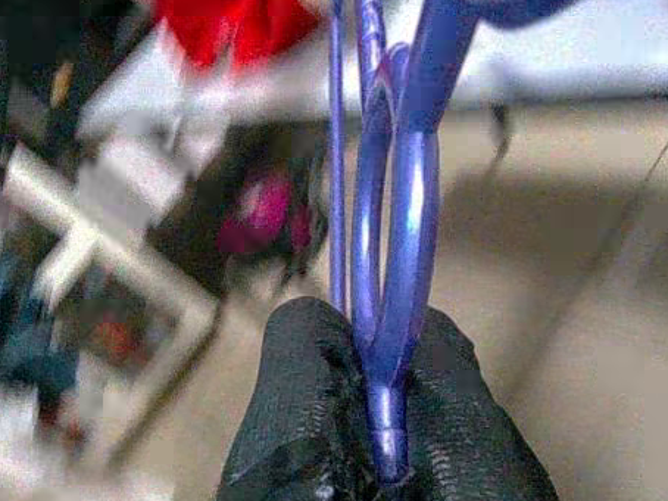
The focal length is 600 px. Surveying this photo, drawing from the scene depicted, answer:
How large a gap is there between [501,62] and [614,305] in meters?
0.759

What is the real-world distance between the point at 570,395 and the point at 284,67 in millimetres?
676

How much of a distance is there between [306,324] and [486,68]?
8.57 inches

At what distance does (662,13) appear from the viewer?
0.217m

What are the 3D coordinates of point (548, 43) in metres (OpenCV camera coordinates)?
(0.089, -0.086, 0.249)

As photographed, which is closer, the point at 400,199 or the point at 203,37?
the point at 400,199

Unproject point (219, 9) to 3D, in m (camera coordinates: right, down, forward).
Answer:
(-0.099, -0.208, 0.511)

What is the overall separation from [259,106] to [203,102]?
0.419 ft

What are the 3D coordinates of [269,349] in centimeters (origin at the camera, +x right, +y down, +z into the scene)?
(-0.9, 1.3, 7.9)

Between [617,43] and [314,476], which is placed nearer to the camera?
[314,476]

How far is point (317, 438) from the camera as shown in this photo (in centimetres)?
5.9

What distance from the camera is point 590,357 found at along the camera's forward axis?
885mm

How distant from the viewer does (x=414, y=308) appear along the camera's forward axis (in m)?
0.066

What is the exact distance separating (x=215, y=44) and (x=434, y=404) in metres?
0.520

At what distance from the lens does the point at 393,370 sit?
0.069 meters

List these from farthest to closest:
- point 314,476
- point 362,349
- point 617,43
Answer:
point 617,43 → point 362,349 → point 314,476

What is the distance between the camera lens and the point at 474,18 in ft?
0.204

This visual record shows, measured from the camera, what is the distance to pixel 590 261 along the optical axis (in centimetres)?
98.4

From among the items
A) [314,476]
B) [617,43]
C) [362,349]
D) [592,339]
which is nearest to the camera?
[314,476]

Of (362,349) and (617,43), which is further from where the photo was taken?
(617,43)

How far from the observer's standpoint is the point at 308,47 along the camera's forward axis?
433 millimetres

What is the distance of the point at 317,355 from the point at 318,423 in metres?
0.013

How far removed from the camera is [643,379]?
82.9 centimetres
